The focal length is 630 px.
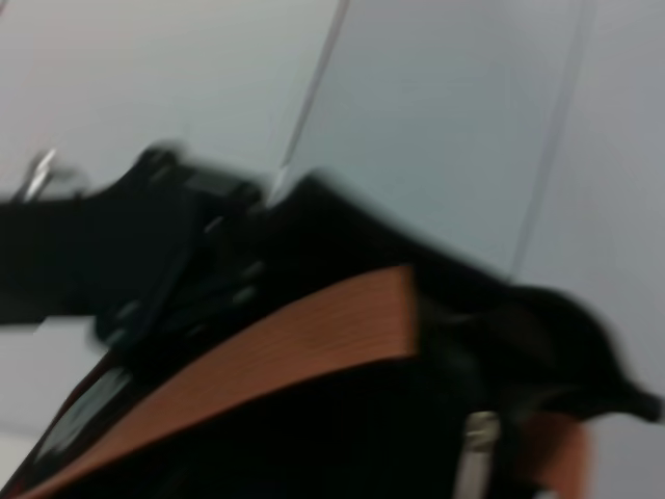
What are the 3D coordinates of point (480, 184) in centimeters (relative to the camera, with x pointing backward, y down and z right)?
(-70.5, -7.4, 15.8)

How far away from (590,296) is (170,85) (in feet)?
1.845

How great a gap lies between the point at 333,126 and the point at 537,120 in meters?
0.313

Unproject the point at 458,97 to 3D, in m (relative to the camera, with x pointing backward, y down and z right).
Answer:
(-0.772, -0.188, 0.146)

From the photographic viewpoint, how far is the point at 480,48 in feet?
2.545

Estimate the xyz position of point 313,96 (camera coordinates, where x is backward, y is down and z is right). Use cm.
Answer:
(-95.4, -23.4, -4.0)

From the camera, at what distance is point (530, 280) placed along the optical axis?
62.6 cm

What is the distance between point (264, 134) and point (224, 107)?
0.241 feet

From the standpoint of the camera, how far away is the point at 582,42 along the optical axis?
684 mm

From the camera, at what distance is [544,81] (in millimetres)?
699

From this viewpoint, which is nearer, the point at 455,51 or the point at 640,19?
the point at 640,19

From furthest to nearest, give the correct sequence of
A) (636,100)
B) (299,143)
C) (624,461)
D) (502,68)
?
(299,143)
(502,68)
(636,100)
(624,461)

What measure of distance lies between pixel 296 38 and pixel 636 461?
714 millimetres

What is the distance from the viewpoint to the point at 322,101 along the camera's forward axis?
93.8 cm

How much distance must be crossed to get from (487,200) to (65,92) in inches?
19.36

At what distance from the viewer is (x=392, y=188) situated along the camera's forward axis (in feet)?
2.582

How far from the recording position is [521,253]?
2.114 feet

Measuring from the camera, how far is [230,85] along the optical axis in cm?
87.1

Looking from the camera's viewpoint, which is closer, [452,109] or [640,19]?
[640,19]

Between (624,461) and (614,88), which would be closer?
(624,461)

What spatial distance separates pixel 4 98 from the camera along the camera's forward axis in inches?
26.86

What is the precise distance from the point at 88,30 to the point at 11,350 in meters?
0.376

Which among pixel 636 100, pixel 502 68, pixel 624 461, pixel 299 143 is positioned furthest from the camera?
pixel 299 143
